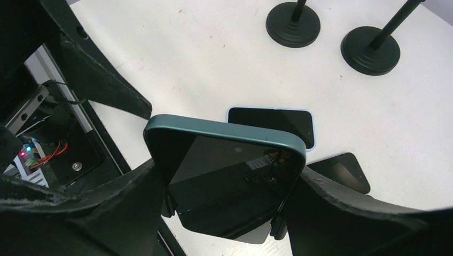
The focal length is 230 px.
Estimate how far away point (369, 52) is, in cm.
45.0
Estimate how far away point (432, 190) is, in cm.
37.2
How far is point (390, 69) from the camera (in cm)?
44.6
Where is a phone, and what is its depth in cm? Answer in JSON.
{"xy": [291, 121], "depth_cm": 40.2}
